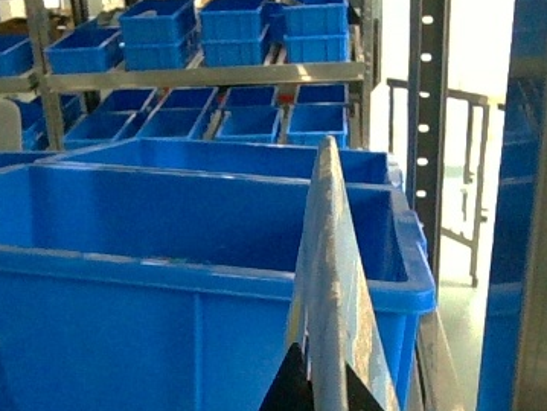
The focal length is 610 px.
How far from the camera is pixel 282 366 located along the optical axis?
0.285ft

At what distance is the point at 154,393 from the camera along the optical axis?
405 mm

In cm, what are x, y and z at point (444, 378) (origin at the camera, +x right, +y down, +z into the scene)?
(16.9, 17.2, 60.5)

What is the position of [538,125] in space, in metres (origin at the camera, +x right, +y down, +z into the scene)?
(0.078, -0.024, 0.182)

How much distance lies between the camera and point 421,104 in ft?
2.676

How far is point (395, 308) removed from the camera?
36.1 centimetres

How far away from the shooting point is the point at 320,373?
0.085m

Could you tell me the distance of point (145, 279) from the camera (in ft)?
1.250

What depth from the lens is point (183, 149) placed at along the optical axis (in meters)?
1.027

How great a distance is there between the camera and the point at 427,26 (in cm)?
80.5

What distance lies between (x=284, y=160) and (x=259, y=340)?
626 mm

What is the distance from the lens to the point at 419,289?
14.33 inches

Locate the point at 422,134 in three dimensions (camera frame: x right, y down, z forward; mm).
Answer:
(198, -94, 821)
